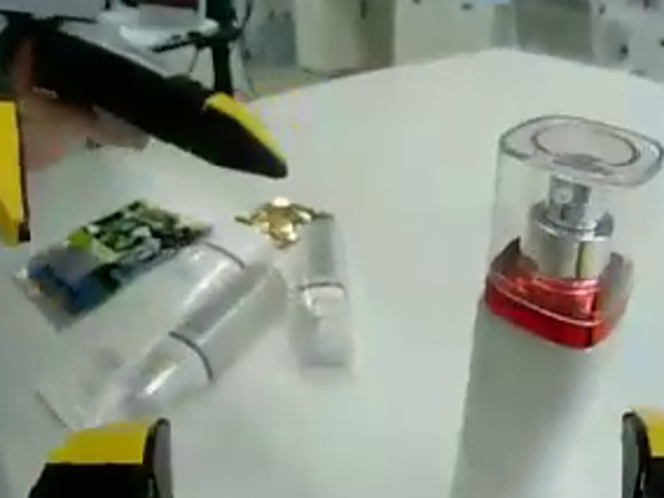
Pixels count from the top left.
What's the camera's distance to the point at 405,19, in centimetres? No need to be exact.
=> Along the camera's viewing axis, the point at 405,19 is 277 centimetres out.
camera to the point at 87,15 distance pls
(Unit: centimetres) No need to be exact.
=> The camera is separated from the point at 87,15 by 20 centimetres.
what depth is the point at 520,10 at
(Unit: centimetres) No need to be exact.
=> In camera coordinates, the point at 520,10 has a depth of 179 centimetres.
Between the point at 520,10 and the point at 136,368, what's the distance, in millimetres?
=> The point at 136,368 lies at a distance from the point at 520,10 of about 2056 millimetres.
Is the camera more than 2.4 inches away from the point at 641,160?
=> yes
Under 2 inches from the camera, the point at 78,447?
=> no
